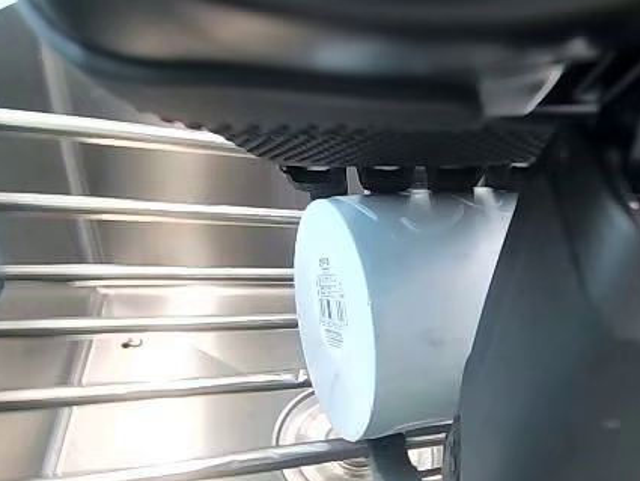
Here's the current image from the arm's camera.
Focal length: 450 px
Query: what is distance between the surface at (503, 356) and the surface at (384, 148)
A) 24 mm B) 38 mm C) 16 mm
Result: B
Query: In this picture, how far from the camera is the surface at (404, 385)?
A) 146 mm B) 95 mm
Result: B
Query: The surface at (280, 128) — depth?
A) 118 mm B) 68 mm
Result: B
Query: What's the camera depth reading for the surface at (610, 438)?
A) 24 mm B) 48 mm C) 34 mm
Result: B
